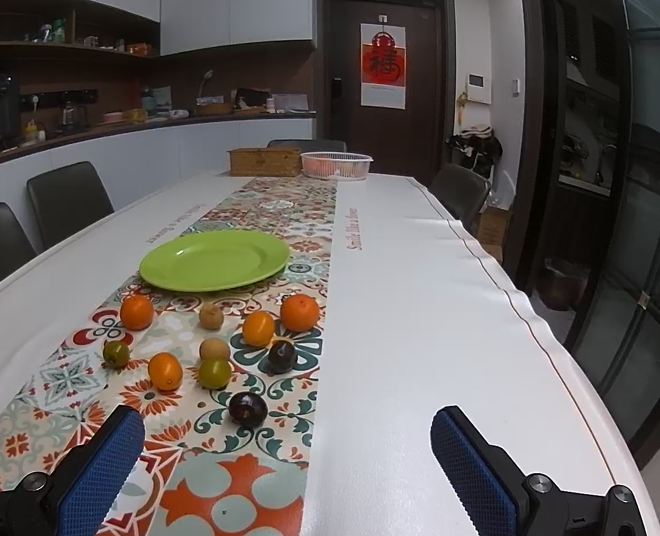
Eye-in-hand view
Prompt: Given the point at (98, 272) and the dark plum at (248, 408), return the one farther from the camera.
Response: The point at (98, 272) is the farther one.

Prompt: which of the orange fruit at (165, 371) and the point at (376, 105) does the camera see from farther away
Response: That's the point at (376, 105).

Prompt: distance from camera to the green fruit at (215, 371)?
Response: 10.6 inches or so.

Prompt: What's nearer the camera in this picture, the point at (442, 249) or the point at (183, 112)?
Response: I'd say the point at (442, 249).

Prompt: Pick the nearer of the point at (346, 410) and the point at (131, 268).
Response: The point at (346, 410) is closer.

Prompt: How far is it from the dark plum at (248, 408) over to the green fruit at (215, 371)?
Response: About 2.0 inches.

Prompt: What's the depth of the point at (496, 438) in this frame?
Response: The depth is 9.3 inches.

